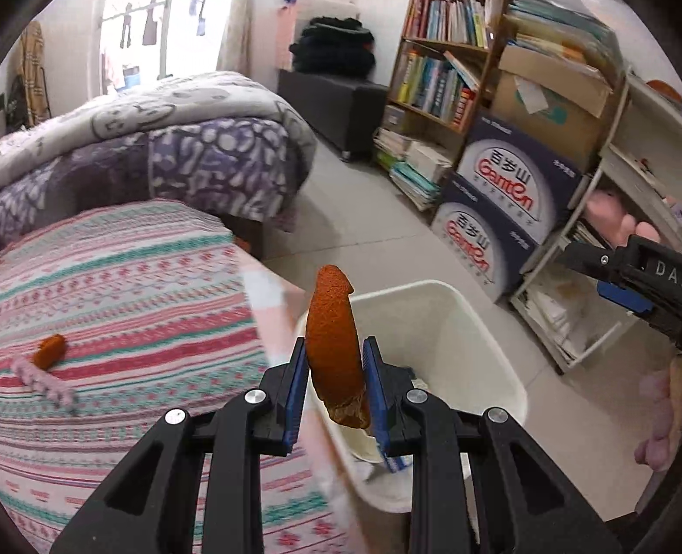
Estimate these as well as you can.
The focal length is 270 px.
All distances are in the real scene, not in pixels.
Straight-line distance, pixel (500, 301) to pixel (495, 411): 811mm.
Comparing pixel (495, 411) with pixel (500, 301), the nearer to the camera is pixel (495, 411).
Pixel (186, 255) and pixel (541, 386) differ in depth, and the closer of them is pixel (186, 255).
Pixel (271, 241) is at a depth of 728mm.
Pixel (277, 70) lies at roughly 1754mm from the camera.
As the crow flies, pixel (186, 255) to pixel (226, 339) is 135mm.
